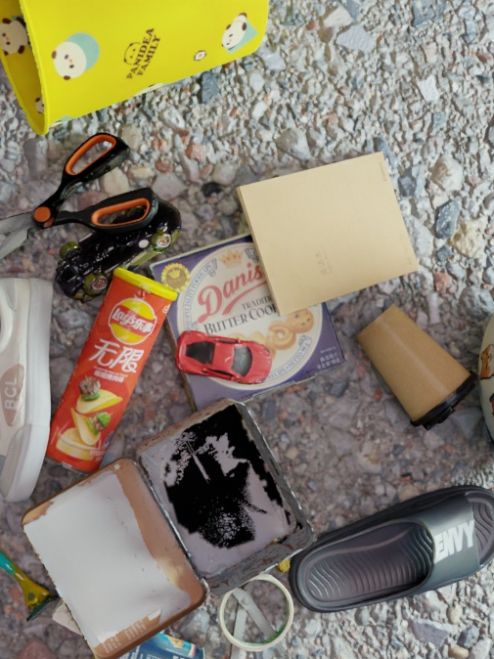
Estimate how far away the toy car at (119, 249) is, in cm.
99.7
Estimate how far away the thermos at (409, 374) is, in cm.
103.3
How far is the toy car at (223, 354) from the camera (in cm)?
97.7
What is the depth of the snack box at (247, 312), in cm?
102.1
